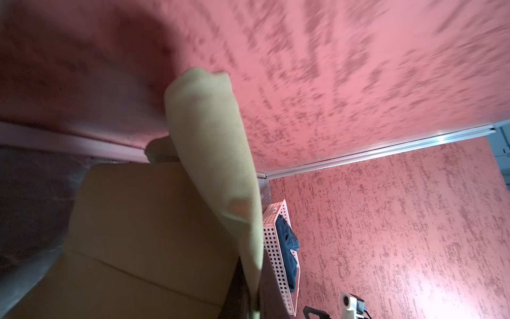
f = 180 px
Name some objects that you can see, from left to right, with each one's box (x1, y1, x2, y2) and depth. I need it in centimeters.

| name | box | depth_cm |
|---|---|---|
| white perforated plastic basket | [263, 200, 300, 316] | 64.4 |
| dark blue cloth | [275, 215, 299, 293] | 72.5 |

